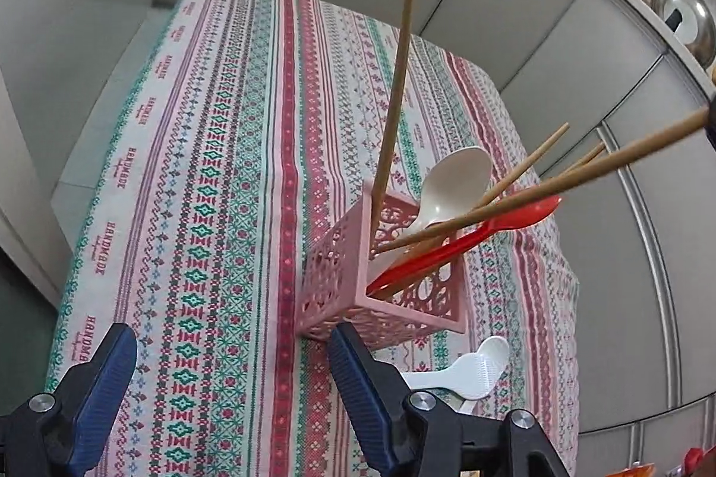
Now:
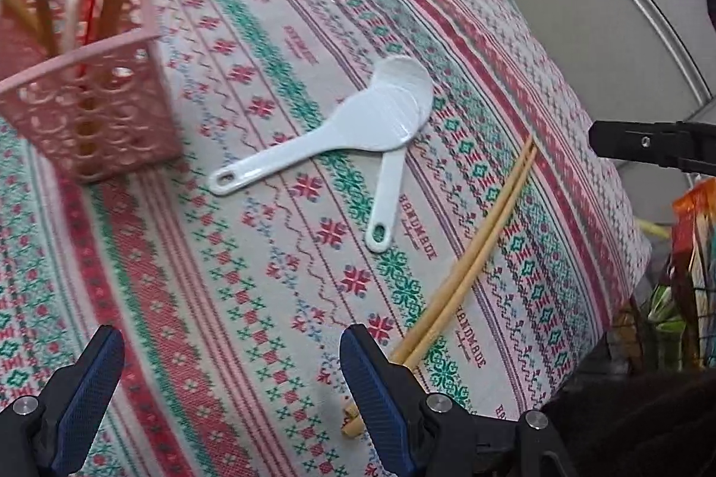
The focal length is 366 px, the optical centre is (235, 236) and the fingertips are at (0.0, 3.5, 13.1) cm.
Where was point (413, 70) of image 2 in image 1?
[502, 349]
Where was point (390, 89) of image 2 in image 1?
[487, 360]
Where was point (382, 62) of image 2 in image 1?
[489, 337]
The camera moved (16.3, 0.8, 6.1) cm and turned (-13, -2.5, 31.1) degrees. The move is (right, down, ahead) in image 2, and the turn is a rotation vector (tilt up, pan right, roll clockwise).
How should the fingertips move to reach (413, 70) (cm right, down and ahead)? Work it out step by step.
Same point in image 1: (502, 349)
Lens distortion: too large to triangulate
Estimated depth ≈ 20.8 cm
Right of the camera ≈ 12.1 cm
Down from the camera ≈ -11.3 cm
From the fingertips = (right, down, depth) - fingertips = (12.1, -11.3, 20.8) - (0.0, 3.5, 13.1) = (12.1, -14.8, 7.7) cm
Between the fingers? no
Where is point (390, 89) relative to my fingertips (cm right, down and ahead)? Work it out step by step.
Same point in image 1: (487, 360)
Lens distortion: too large to triangulate
Estimated depth ≈ 20.5 cm
Right of the camera ≈ 9.9 cm
Down from the camera ≈ -9.4 cm
From the fingertips = (right, down, depth) - fingertips = (9.9, -9.4, 20.5) - (0.0, 3.5, 13.1) = (9.9, -12.9, 7.4) cm
Between the fingers? no
